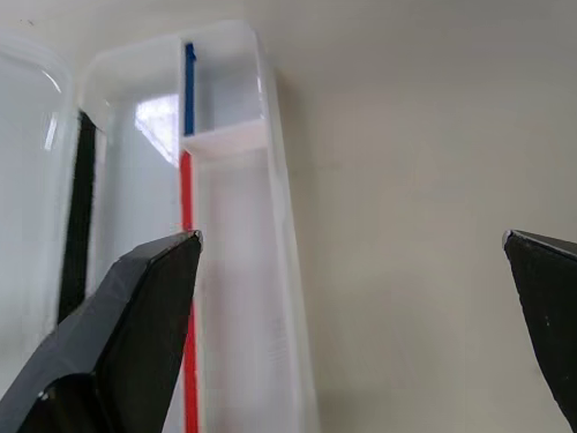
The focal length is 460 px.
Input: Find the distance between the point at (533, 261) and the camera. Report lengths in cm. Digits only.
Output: 9.0
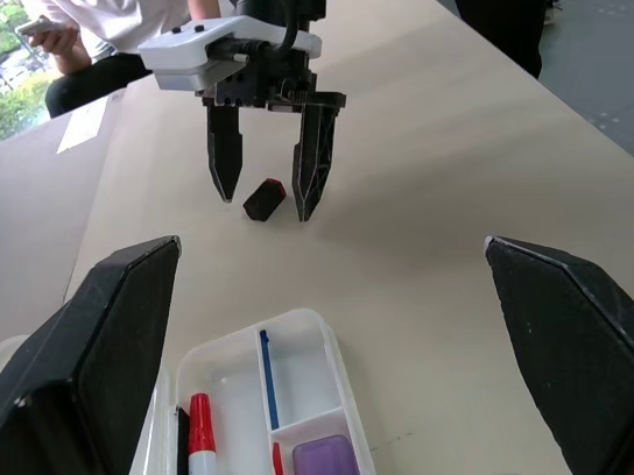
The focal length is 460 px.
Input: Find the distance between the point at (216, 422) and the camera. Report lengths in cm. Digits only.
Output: 23.6
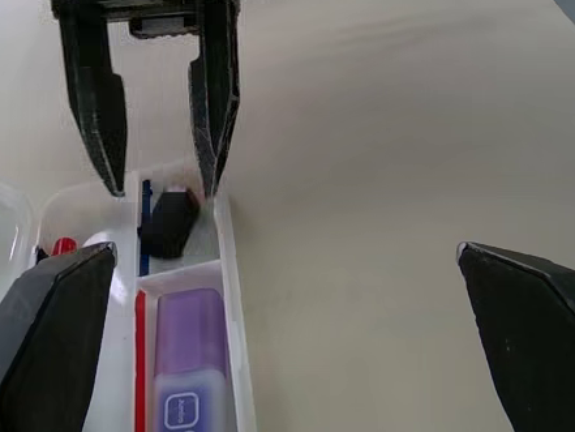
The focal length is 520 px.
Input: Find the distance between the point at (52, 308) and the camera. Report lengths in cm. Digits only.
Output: 7.1
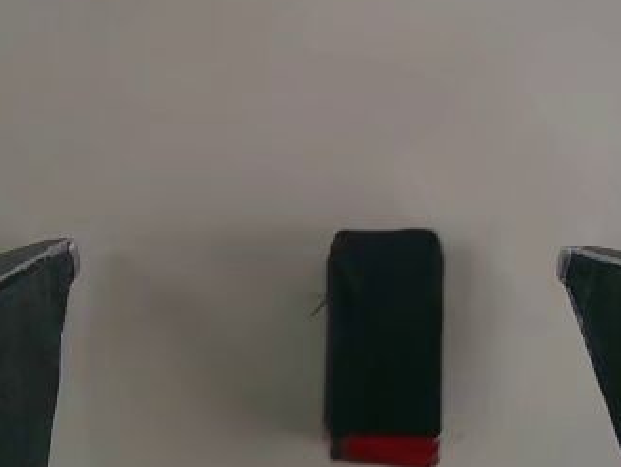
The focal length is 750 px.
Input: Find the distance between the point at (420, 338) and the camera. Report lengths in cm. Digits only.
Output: 10.3
